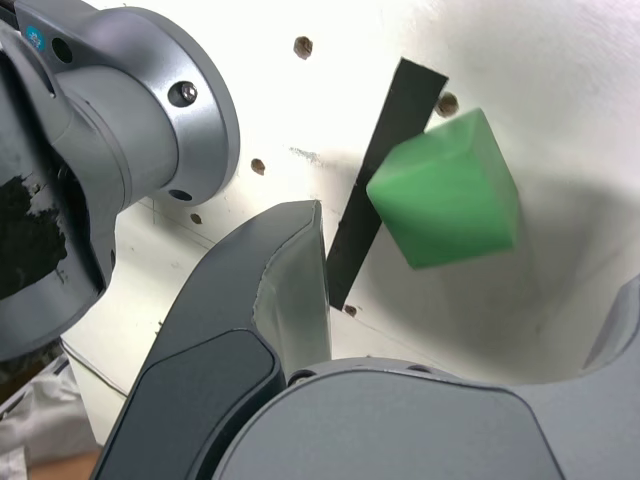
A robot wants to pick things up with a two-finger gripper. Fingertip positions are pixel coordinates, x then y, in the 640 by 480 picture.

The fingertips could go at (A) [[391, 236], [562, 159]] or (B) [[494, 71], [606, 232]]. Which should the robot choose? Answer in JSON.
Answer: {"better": "A", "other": "slips"}

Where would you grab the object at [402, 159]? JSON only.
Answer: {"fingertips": [[433, 85], [527, 239]]}

